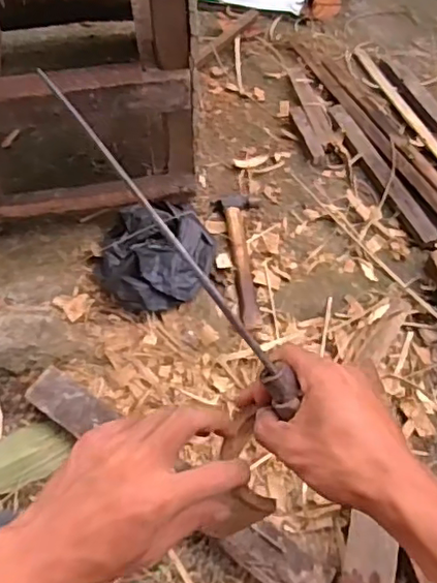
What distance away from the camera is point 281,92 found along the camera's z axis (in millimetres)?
1167

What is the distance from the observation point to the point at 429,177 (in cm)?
102.7

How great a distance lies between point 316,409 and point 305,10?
1.12 m

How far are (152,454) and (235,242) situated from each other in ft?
2.03

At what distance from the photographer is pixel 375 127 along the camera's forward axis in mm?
1097

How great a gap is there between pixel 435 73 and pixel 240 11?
429mm

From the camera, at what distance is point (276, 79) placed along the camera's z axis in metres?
1.18

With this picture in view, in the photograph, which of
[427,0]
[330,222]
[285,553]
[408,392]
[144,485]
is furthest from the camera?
[427,0]

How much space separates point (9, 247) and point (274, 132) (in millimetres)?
511

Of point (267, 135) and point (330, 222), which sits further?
point (267, 135)

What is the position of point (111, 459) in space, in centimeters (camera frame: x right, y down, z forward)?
(-6.6, 10.4, 39.1)

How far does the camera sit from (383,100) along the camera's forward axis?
3.752ft

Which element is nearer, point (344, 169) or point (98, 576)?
point (98, 576)

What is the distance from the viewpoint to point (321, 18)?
4.157 ft

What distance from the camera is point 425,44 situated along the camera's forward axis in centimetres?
124.2

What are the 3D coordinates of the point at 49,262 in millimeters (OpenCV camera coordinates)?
(-267, -47, 978)

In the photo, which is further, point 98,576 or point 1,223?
point 1,223

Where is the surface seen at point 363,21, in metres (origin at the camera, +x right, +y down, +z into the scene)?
(0.311, -0.581, 1.272)

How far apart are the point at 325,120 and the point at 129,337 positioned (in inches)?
21.26

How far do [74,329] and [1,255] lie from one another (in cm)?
18.5

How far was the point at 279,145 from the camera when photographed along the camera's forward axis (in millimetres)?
1101

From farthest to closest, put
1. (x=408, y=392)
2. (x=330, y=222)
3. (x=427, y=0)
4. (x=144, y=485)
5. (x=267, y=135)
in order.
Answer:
1. (x=427, y=0)
2. (x=267, y=135)
3. (x=330, y=222)
4. (x=408, y=392)
5. (x=144, y=485)

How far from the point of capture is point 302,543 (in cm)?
80.8
